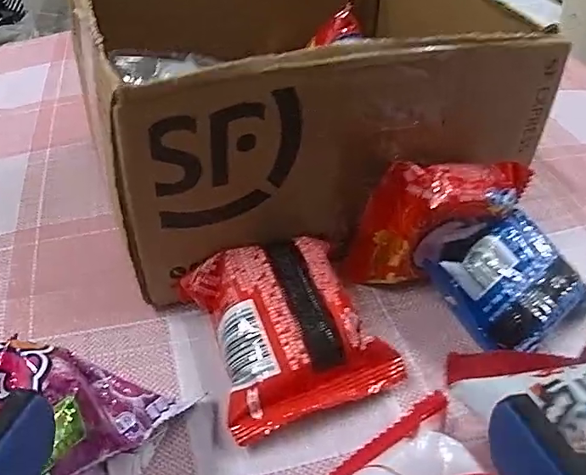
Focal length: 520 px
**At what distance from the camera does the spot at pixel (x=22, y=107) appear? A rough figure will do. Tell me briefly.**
Around 35 centimetres.

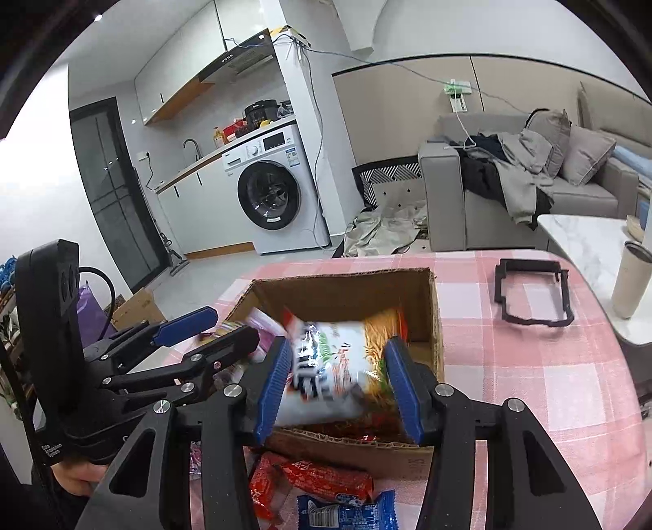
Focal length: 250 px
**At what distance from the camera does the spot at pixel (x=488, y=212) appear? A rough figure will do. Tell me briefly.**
Around 99 centimetres.

